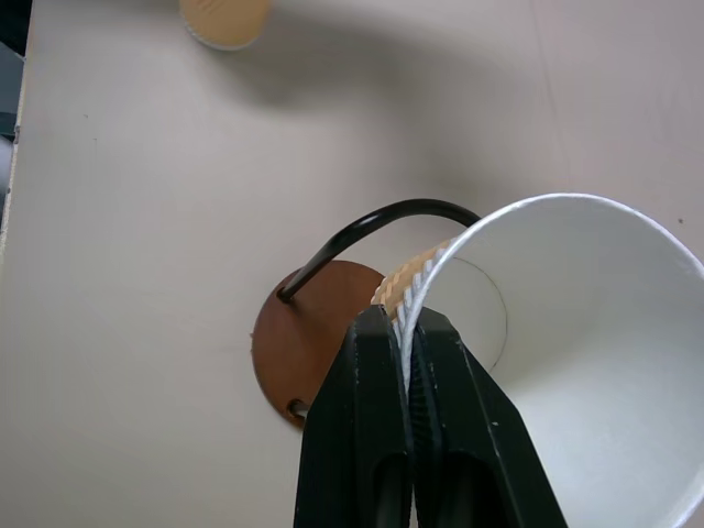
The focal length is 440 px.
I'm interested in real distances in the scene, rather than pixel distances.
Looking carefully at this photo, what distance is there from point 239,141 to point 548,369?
228 millimetres

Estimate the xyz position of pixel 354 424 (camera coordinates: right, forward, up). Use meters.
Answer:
(0.001, 0.060, -0.022)

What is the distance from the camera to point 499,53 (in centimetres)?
38.5

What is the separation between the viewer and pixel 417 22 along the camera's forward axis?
0.36 meters

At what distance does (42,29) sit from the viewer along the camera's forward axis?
10.01 inches

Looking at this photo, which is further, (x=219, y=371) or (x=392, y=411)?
(x=219, y=371)

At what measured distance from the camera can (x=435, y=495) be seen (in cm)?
6.2

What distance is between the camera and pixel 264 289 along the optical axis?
0.26 meters

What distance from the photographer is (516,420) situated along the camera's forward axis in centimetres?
6.4

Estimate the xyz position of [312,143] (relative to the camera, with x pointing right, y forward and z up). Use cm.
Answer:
(-2.3, 29.8, 8.3)

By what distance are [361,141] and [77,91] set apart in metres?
0.18

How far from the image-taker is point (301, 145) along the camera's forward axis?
29.4cm

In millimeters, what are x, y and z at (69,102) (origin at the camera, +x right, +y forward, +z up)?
(-162, 251, 94)

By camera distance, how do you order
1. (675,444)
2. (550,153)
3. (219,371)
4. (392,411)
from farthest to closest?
(550,153) → (219,371) → (675,444) → (392,411)

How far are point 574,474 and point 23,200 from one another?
0.28 metres

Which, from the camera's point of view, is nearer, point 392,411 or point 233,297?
point 392,411

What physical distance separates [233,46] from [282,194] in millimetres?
110

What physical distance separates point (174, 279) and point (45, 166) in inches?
3.70

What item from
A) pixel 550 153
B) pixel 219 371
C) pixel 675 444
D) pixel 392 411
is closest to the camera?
pixel 392 411

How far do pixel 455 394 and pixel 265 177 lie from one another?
238 millimetres

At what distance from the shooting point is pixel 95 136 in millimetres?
252

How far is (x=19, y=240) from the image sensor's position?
0.23 m

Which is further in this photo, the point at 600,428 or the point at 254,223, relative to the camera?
the point at 254,223
